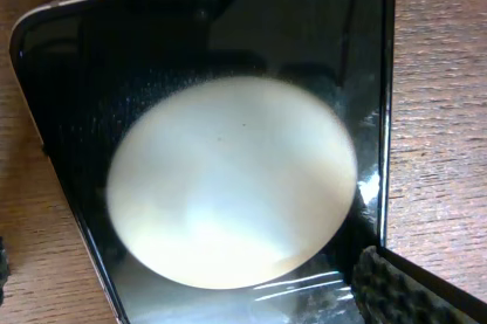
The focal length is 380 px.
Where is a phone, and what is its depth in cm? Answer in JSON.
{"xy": [282, 15], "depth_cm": 7.0}
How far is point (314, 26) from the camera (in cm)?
7.2
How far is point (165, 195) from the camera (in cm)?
8.3
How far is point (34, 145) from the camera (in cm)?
8.5
